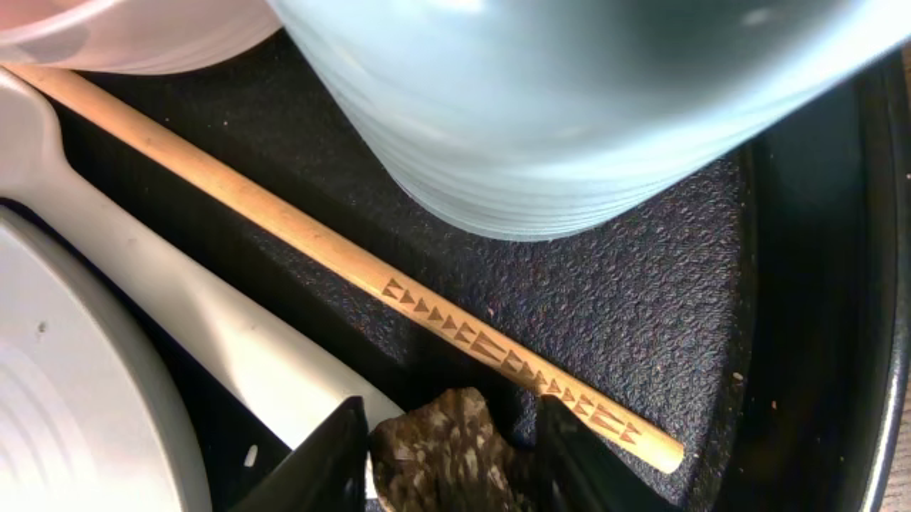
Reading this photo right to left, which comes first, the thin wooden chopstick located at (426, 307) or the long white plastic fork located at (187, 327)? the thin wooden chopstick
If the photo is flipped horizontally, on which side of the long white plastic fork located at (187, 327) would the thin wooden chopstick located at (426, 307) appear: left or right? left
